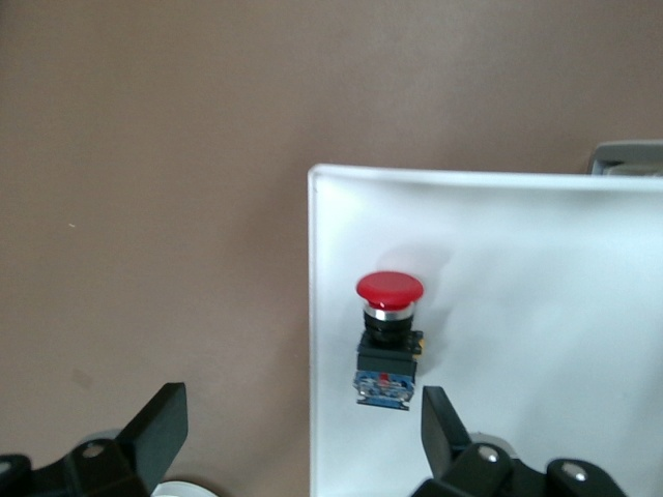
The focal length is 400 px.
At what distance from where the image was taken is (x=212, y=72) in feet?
1.277

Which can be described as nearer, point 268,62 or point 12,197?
point 268,62

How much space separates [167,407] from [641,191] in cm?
24.0

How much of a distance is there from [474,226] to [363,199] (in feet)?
0.218

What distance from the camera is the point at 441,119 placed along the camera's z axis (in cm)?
35.6

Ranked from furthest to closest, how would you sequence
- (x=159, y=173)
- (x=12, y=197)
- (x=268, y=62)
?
(x=12, y=197) > (x=159, y=173) > (x=268, y=62)

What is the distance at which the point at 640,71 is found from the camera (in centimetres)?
31.4

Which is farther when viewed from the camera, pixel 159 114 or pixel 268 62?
pixel 159 114

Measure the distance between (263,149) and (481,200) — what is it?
24.2cm

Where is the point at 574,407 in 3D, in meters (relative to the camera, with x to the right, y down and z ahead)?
(0.150, 0.099, 0.248)

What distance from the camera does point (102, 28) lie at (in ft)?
1.316

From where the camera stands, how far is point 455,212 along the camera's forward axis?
0.231 m

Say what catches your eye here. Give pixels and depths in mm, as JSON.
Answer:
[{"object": "button", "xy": [390, 337], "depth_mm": 233}, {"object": "drawer floor", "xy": [517, 259], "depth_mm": 231}]

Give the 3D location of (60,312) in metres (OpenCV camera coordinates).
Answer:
(-0.357, 0.081, 0.518)

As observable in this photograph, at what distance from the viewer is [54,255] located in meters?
0.494

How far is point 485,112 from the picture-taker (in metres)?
0.346

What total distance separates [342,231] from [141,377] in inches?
16.18

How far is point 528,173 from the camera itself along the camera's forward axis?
351 mm
